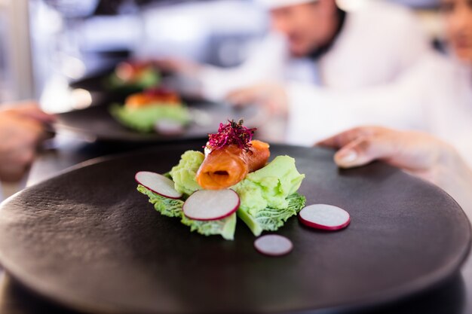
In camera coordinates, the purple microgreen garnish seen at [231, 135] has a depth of 0.504 metres.
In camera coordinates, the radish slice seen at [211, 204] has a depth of 0.459 metres.
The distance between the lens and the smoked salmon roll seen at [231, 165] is 0.476 metres.
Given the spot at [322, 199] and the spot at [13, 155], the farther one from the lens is the spot at [13, 155].
